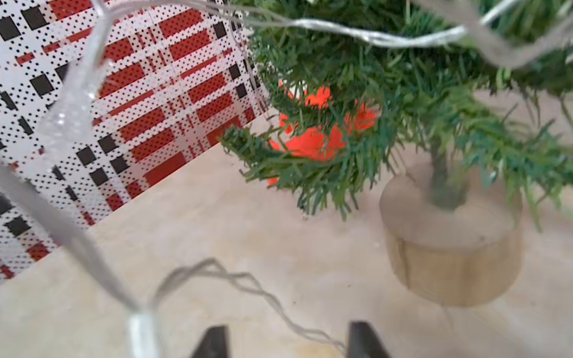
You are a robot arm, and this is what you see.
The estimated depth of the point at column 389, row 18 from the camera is 163 mm.
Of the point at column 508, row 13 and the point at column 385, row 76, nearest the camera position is the point at column 508, row 13.
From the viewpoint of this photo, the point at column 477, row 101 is 160 mm away.
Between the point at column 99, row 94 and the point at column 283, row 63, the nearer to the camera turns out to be the point at column 283, row 63.
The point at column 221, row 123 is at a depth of 627 mm.
